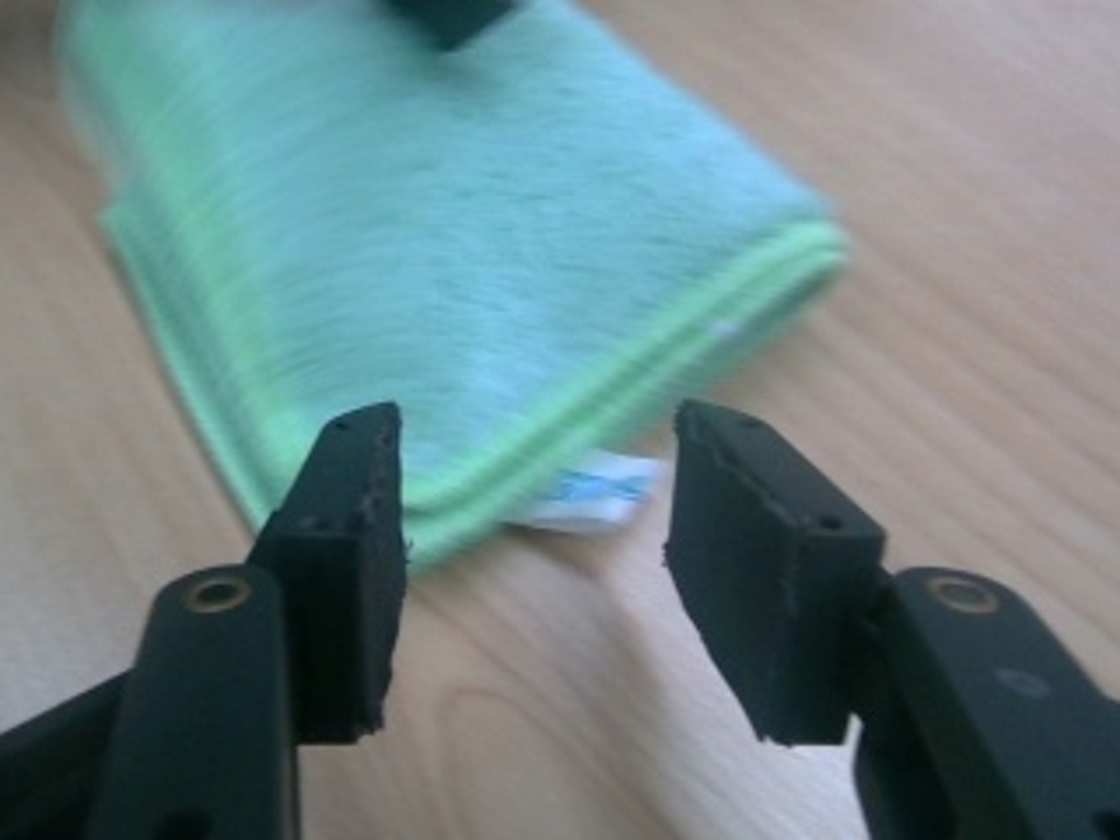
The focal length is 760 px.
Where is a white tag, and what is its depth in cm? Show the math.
Location: (596, 495)
Edges: (565, 470), (616, 528)
Apparent size = √((616 − 565)² + (528 − 470)²) = 77 px
Real size ≈ 1.4 cm
Depth = focal length × real size ÷ apparent size = 760 × 1.4 ÷ 77 = 13.8 cm
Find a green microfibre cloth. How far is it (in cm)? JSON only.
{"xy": [474, 232], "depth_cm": 15.8}
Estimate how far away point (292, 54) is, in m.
0.181
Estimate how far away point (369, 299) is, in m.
0.154
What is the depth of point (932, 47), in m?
0.200
